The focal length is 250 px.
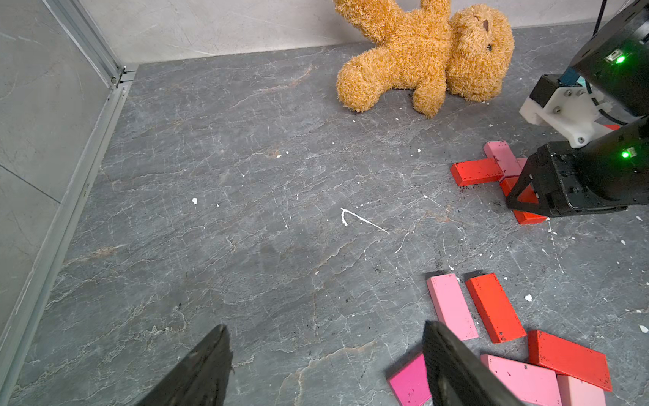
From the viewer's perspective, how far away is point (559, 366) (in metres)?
0.239

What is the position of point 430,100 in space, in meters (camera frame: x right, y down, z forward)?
(0.167, -0.150, 0.392)

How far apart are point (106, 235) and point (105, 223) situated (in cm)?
1.8

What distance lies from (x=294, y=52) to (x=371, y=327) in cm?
48.7

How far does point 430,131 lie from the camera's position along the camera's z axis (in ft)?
1.316

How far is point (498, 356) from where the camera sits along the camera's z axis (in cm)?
25.5

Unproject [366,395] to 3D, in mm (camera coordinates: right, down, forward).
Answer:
(39, 169, 241)

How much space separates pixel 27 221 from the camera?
0.356 meters

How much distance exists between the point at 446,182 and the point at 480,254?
0.100 m

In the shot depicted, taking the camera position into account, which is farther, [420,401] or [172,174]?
[172,174]

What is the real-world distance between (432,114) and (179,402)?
43.9 cm

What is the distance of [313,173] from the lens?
1.200ft

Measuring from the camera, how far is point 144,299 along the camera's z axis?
0.944 ft

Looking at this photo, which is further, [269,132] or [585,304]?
[269,132]

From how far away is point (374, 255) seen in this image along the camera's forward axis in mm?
306

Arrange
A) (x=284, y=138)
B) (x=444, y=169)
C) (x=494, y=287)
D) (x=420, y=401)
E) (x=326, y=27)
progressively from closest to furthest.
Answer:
1. (x=420, y=401)
2. (x=494, y=287)
3. (x=444, y=169)
4. (x=284, y=138)
5. (x=326, y=27)

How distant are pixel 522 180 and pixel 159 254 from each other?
444mm

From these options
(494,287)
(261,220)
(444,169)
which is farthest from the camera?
(444,169)

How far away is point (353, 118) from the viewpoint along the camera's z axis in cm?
41.7

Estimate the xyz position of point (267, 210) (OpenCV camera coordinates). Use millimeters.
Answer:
(-75, 8, 338)

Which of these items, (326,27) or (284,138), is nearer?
(284,138)

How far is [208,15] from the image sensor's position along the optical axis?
1.574 feet

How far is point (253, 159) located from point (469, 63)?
36.1 centimetres
